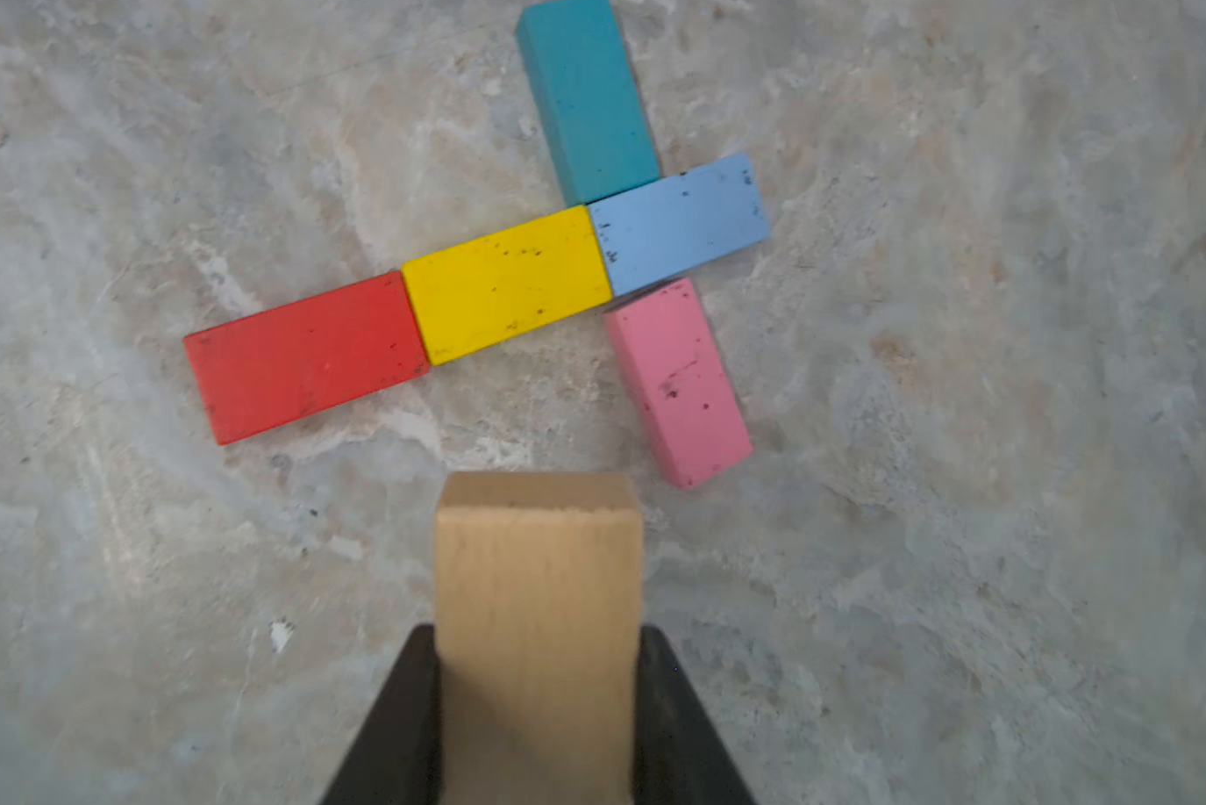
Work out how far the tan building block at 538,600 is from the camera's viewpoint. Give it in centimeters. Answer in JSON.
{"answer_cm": 8.2}
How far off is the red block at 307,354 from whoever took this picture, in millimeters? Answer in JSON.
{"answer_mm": 166}
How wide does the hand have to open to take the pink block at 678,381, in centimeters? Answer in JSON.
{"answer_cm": 3.1}
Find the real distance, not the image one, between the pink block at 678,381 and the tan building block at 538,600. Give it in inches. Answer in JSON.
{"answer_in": 4.8}
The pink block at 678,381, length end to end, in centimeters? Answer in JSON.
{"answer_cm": 6.0}
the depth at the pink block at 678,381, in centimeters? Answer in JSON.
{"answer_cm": 19.3}
